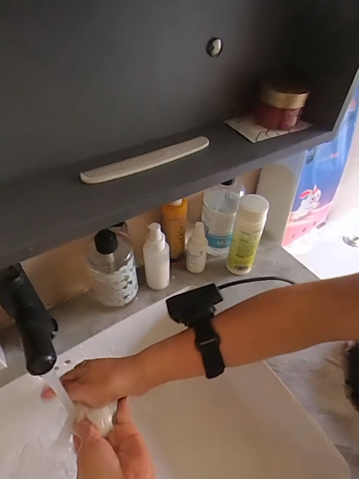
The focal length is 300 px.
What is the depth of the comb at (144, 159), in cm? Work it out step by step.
Edges: (82, 180), (209, 142)
Physical size ≈ 15.5 cm
Size in the image = √((209 - 82)² + (180 - 142)²) = 133 px
Depth = focal length · physical size / size in the image = 300 · 15.5 / 133 = 35.0 cm
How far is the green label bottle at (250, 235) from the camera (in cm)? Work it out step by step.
Edges: (257, 194), (235, 274)
Physical size ≈ 13.9 cm
Size in the image = √((257 - 235)² + (274 - 194)²) = 83 px
Depth = focal length · physical size / size in the image = 300 · 13.9 / 83 = 50.2 cm
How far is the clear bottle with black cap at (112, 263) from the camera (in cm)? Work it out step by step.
Edges: (104, 229), (121, 307)
Physical size ≈ 12.1 cm
Size in the image = √((121 - 104)² + (307 - 229)²) = 80 px
Depth = focal length · physical size / size in the image = 300 · 12.1 / 80 = 45.4 cm
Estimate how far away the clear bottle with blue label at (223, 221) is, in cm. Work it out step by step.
Edges: (234, 179), (211, 256)
Physical size ≈ 14.2 cm
Size in the image = √((234 - 211)² + (256 - 179)²) = 80 px
Depth = focal length · physical size / size in the image = 300 · 14.2 / 80 = 53.2 cm
